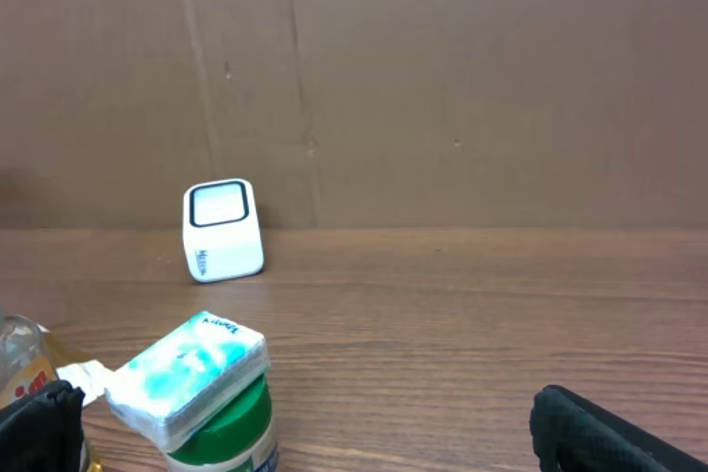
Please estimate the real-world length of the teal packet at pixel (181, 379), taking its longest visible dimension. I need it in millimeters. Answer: About 75 mm
